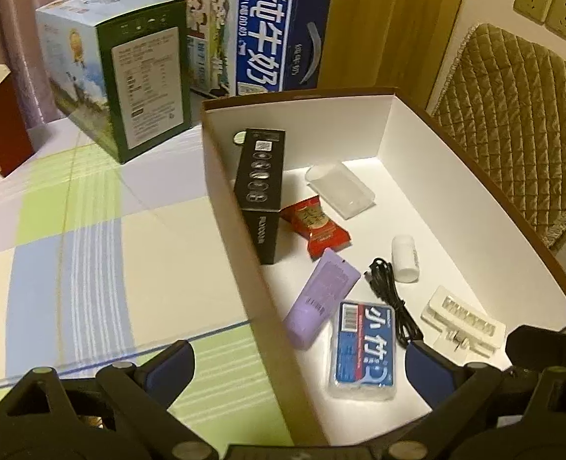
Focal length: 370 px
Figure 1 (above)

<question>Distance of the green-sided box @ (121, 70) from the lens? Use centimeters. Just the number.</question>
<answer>37.8</answer>
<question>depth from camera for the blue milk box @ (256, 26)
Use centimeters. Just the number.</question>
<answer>44.4</answer>
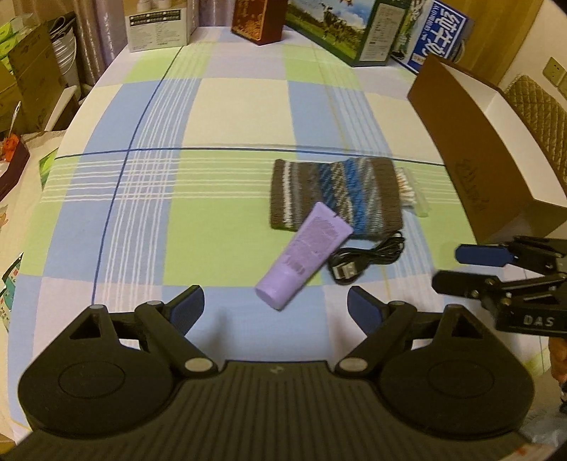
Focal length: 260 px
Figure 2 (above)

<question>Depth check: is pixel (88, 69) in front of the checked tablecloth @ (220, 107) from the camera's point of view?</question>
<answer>No</answer>
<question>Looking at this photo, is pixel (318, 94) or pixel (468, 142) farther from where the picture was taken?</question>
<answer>pixel (318, 94)</answer>
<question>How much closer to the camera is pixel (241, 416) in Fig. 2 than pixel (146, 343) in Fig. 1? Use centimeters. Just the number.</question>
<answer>26.3</answer>
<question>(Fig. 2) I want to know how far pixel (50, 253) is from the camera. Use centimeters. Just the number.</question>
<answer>21.1</answer>
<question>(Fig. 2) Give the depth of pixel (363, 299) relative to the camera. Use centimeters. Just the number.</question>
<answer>12.2</answer>
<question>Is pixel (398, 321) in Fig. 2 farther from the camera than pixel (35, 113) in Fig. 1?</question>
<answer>No</answer>
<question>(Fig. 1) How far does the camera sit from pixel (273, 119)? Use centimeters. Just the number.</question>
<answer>40.3</answer>
